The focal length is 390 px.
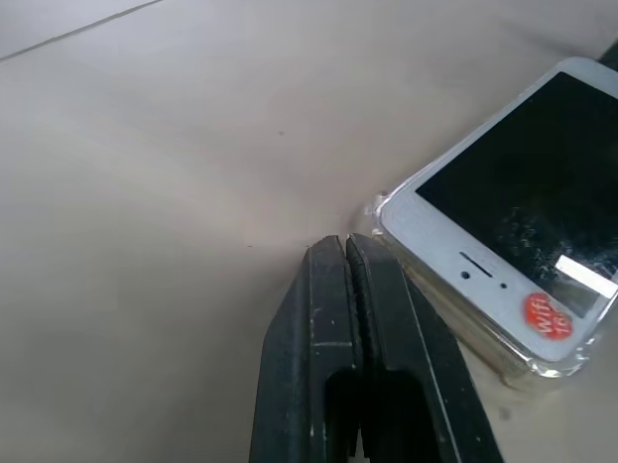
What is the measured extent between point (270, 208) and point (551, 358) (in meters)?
0.08

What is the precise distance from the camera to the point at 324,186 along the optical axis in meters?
0.12

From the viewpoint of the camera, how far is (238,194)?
0.385 ft

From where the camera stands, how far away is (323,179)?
4.86 inches

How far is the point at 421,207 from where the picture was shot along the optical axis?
0.11m

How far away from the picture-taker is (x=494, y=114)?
0.431ft

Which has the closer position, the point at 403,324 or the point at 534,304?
the point at 403,324

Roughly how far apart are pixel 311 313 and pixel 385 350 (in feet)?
0.04

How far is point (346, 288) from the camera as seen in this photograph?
72 millimetres

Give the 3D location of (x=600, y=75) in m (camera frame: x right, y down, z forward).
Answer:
(0.109, -0.059, 0.145)

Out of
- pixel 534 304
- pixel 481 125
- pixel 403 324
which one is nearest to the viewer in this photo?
pixel 403 324

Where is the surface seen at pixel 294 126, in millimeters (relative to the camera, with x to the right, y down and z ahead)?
(-5, -35, 129)

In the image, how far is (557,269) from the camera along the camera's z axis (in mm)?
101

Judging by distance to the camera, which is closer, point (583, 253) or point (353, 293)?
point (353, 293)

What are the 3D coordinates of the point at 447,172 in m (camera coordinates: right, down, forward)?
(0.041, -0.018, 0.116)

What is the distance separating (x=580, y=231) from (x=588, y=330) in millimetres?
30

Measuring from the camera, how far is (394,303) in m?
0.07

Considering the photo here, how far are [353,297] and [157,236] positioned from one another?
0.201 ft

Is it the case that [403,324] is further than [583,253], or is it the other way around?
[583,253]

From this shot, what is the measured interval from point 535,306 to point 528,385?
0.77 inches

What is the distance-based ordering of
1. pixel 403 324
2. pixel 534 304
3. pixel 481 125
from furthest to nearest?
pixel 481 125 → pixel 534 304 → pixel 403 324

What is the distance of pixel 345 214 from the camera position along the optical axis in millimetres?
120
